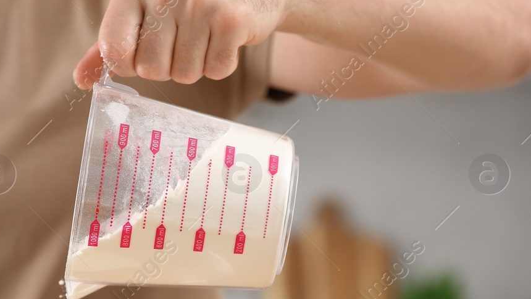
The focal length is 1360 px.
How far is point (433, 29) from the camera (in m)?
1.043
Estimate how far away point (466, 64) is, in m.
1.098
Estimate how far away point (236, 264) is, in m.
0.849
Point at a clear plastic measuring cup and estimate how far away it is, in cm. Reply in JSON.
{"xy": [178, 197], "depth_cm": 82.7}
